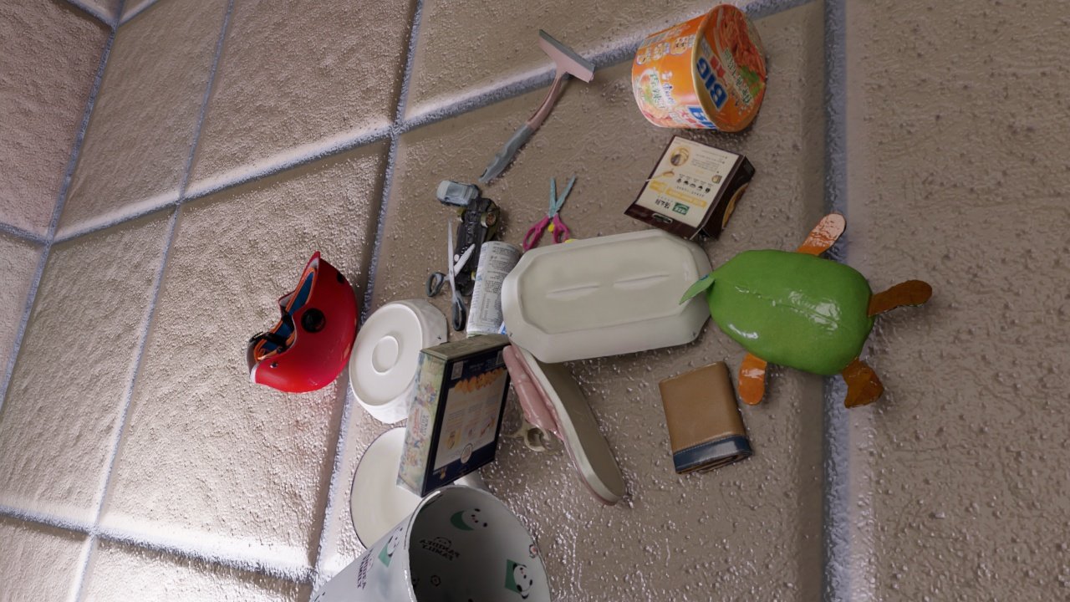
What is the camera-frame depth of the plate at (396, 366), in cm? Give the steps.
Opposite edges: (425, 299), (366, 411)
Physical span parallel to the image plane ≈ 20.3 cm
Apparent span = √((425 − 366)² + (411 − 299)²) = 127 px
Focal length ≈ 770 px
Distance = focal length × physical span / apparent span = 770 × 20.3 / 127 = 123.1 cm
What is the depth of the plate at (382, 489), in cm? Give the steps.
Opposite edges: (403, 428), (365, 547)
Physical span parallel to the image plane ≈ 18.6 cm
Apparent span = √((403 − 365)² + (547 − 428)²) = 125 px
Distance = focal length × physical span / apparent span = 770 × 18.6 / 125 = 114.6 cm
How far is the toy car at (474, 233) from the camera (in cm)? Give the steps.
Opposite edges: (478, 196), (468, 296)
Physical span parallel to the image plane ≈ 15.6 cm
Apparent span = √((478 − 468)² + (296 − 196)²) = 100 px
Distance = focal length × physical span / apparent span = 770 × 15.6 / 100 = 120.1 cm
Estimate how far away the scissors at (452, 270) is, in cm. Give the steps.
Opposite edges: (449, 221), (460, 332)
Physical span parallel to the image plane ≈ 17.0 cm
Apparent span = √((460 − 449)² + (332 − 221)²) = 112 px
Distance = focal length × physical span / apparent span = 770 × 17.0 / 112 = 116.9 cm
